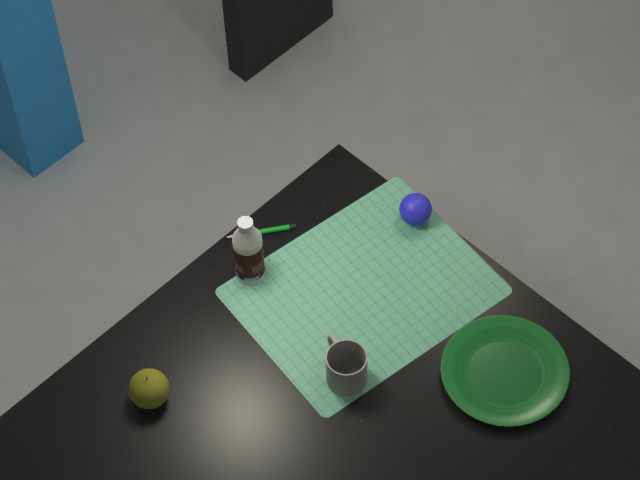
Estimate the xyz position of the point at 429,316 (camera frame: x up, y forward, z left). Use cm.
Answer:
(-15.0, 296.7, -21.4)

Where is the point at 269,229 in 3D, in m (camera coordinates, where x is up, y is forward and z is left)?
(0.021, 3.085, 0.103)

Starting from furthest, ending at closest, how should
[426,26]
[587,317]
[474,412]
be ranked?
[426,26] → [587,317] → [474,412]

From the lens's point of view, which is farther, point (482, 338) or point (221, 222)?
point (221, 222)

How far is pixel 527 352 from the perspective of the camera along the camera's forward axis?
291.0 cm

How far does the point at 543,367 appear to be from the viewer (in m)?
2.888

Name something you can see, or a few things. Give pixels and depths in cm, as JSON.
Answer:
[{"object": "ball", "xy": [415, 209], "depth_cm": 304.4}, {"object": "bottle", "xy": [248, 252], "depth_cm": 292.4}]

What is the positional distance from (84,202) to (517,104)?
1.256m

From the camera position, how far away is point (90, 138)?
4.300 m

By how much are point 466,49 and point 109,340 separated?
188.9 cm

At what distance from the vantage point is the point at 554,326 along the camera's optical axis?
9.670 feet

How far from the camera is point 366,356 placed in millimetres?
2827

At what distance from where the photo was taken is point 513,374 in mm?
2882

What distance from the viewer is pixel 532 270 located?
4.005m

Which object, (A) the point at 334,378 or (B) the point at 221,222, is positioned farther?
(B) the point at 221,222

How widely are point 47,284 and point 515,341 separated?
5.081 feet

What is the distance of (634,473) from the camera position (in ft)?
9.059

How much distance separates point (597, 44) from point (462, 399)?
6.311 feet
